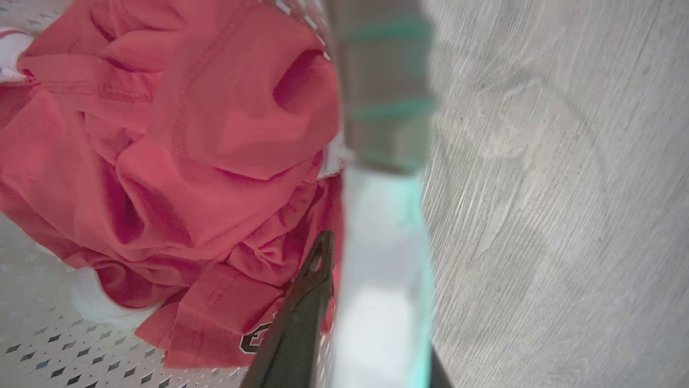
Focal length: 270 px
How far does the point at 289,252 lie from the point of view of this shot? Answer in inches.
7.0in
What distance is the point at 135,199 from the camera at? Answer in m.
0.146m
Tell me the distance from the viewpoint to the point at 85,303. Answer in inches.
7.0in
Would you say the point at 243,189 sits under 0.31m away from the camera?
yes
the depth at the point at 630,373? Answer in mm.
252mm
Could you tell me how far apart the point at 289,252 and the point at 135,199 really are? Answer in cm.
9.3cm
